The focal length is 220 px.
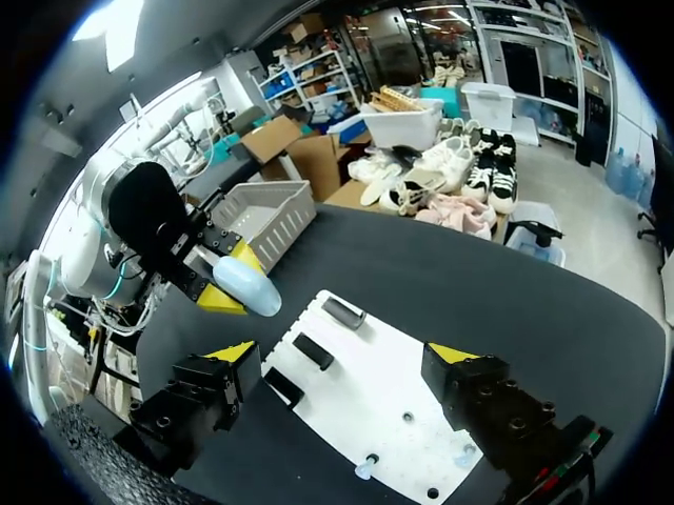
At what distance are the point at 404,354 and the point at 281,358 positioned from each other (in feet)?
0.545

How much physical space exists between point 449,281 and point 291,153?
163.4cm

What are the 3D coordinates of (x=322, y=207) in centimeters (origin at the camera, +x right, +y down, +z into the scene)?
(-4.3, -12.8, 49.0)

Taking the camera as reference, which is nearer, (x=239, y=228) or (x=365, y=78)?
(x=239, y=228)

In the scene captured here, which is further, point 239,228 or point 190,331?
point 239,228

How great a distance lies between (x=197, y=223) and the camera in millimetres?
167

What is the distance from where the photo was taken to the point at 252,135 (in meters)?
1.100

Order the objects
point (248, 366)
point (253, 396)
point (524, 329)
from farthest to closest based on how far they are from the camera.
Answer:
1. point (253, 396)
2. point (524, 329)
3. point (248, 366)

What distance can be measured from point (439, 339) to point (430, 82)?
1.443 m

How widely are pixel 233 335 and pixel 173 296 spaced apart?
356mm

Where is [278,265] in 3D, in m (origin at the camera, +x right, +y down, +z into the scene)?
(-0.122, 0.003, 0.419)

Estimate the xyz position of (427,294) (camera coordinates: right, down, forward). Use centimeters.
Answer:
(11.3, 4.0, 27.7)

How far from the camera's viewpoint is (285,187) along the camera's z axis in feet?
1.559

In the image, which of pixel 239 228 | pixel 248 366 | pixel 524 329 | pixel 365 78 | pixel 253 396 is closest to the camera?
pixel 248 366

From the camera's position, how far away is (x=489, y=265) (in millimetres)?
264

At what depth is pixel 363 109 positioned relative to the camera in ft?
3.261

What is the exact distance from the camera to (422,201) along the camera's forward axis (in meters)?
0.692

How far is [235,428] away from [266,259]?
305mm

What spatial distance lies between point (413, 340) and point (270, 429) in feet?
0.731

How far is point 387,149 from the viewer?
0.906 metres

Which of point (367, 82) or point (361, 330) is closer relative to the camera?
point (361, 330)

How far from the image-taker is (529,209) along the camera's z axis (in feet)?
3.484

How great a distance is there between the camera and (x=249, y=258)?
16.3cm
